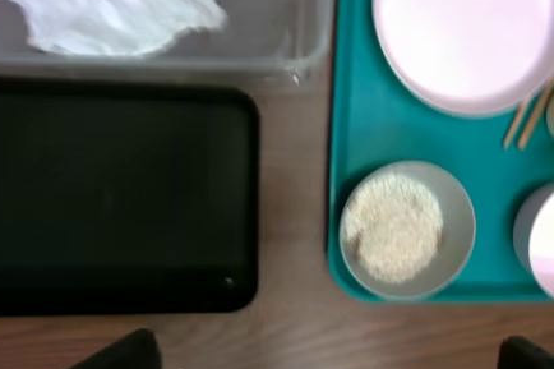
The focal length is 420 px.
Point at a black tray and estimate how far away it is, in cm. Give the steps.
Pixel: (89, 176)
Edges: (89, 83), (89, 313)
Apparent size = 313 - 83 = 230 px
Actual size: about 20.2 cm
Distance from the camera = focal length * actual size / apparent size = 420 * 20.2 / 230 = 36.9 cm
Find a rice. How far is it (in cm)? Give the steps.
Pixel: (393, 217)
Edges: (358, 190), (429, 262)
Apparent size = sqrt((429 - 358)^2 + (262 - 190)^2) = 101 px
Actual size: about 9.7 cm
Distance from the camera = focal length * actual size / apparent size = 420 * 9.7 / 101 = 40.3 cm
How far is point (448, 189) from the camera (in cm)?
38.2
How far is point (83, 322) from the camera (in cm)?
37.7
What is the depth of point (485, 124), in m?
0.397
